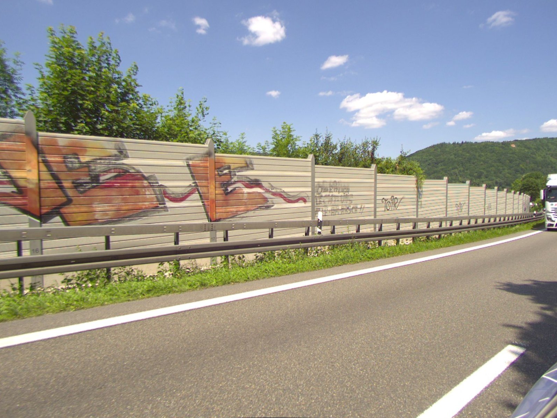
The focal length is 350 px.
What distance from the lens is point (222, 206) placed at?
9.60m

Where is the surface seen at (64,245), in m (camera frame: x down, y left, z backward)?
(0.72, 4.41, -7.11)

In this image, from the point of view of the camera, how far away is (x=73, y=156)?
23.5ft

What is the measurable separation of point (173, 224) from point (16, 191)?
297 cm

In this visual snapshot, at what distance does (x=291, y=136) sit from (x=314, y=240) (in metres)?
6.94

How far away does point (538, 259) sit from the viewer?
10300 mm

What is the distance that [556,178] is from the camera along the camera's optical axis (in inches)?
962

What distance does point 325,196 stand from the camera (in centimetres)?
1248

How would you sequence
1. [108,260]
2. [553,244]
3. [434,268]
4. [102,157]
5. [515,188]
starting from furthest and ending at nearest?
[515,188], [553,244], [434,268], [102,157], [108,260]

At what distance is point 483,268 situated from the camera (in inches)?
345

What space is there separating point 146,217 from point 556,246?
1526 centimetres

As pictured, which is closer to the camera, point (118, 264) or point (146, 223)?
point (118, 264)

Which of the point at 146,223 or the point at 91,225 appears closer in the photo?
the point at 91,225

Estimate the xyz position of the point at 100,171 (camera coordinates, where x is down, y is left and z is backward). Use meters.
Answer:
(-0.79, 3.87, -7.48)

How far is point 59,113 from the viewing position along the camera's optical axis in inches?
374

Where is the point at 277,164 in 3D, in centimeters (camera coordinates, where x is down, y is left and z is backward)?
(-134, 3, -1088)

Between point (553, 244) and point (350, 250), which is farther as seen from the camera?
point (553, 244)

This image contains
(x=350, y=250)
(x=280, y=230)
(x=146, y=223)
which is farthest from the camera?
(x=280, y=230)

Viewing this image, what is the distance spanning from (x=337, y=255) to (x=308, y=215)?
2.39 m

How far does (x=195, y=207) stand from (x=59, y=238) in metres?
3.63

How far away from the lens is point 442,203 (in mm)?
19777

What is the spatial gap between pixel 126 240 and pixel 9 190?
2359 millimetres

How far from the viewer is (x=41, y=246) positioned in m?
6.83
